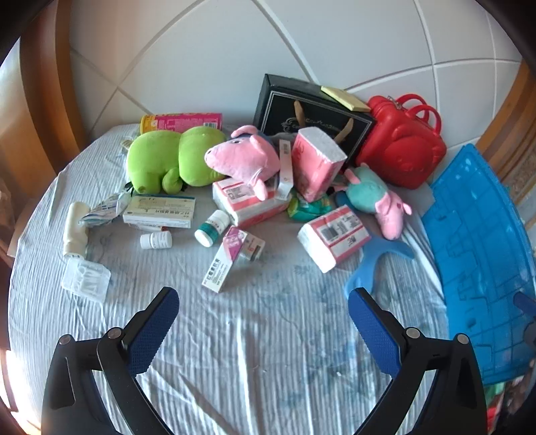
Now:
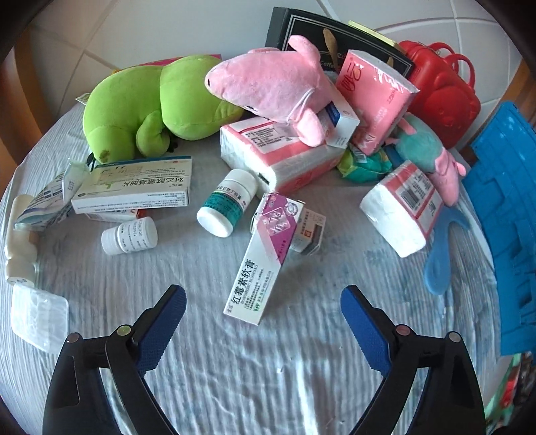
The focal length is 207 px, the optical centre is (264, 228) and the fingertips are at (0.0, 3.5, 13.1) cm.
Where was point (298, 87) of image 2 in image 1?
[252, 168]
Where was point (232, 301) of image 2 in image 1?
[206, 278]
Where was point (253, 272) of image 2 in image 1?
[218, 264]
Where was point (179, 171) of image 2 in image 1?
[187, 207]
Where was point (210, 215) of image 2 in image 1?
[201, 234]
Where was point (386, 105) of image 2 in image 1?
[317, 171]
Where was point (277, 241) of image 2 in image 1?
[232, 251]
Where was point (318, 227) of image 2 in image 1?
[258, 246]
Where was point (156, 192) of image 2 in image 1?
[174, 219]
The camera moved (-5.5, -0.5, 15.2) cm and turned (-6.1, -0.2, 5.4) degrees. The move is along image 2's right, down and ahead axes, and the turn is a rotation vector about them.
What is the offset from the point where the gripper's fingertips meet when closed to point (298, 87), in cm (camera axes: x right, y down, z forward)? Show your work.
Same point in image 1: (252, 168)
Lens distortion: too large to triangulate
Estimated depth ~ 13.9 cm
Right of the camera ~ 2.8 cm
Down from the camera ~ -11.6 cm
Offset = (right, down, depth) - fingertips = (2.8, -11.6, 13.9) - (0.0, 3.5, 13.1) = (2.8, -15.1, 0.8) cm
Between the fingers? no
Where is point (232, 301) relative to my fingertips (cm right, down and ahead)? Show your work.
Same point in image 1: (206, 278)
Lens distortion: small
Corrected for the turn = (206, 278) rotated by (6.1, 0.2, -5.4) degrees = (212, 260)
Parallax in y = 260 - 301 = -41 px
Pixels from centre = 260 - 228 = 32 px
Depth = (focal length * move down - pixels from centre * move ahead) / parallax = (207 * (-0.5) - 32 * 15.2) / (-41) = (-103.5 - 486.4) / (-41) = -589.9 / (-41) = 14.4 cm
Right of the camera ~ -2.4 cm
Down from the camera ~ 5.4 cm
Offset = (right, down, depth) - fingertips = (-2.4, 5.4, 14.4) - (0.0, 3.5, 13.1) = (-2.4, 1.9, 1.3) cm
Between the fingers? no
